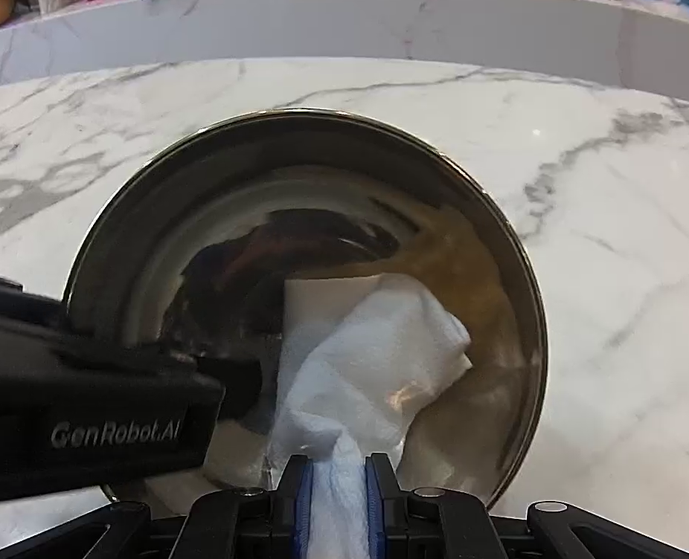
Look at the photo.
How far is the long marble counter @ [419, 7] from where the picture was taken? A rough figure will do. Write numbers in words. one hundred twenty-eight centimetres
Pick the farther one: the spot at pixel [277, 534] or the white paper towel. the white paper towel
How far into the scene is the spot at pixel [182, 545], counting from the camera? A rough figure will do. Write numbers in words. seven centimetres
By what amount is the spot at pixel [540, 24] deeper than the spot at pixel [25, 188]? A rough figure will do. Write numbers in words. eighty-two centimetres
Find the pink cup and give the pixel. not in frame
